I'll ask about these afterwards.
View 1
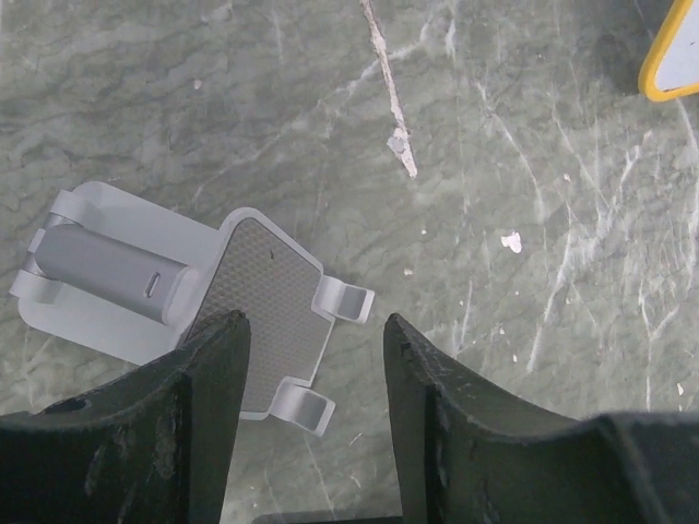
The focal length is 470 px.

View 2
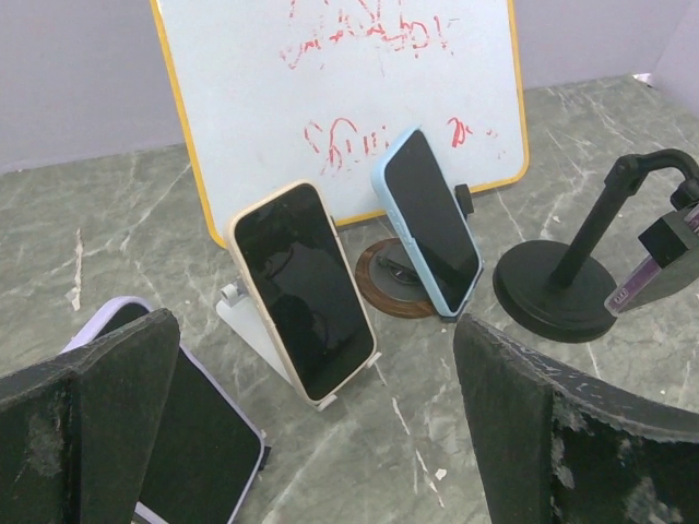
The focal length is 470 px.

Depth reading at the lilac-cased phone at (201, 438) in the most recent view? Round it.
26 cm
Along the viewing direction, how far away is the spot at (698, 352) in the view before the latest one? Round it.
28 cm
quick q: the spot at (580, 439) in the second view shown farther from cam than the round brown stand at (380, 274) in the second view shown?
No
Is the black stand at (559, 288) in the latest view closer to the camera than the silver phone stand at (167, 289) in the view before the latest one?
No
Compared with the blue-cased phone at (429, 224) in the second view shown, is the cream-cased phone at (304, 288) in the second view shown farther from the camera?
No
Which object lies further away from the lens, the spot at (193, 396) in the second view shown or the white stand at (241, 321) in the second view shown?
The white stand at (241, 321) in the second view shown
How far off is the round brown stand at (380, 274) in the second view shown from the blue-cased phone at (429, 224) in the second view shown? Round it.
8 cm
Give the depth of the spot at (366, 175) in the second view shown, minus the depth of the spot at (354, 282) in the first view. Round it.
23 cm
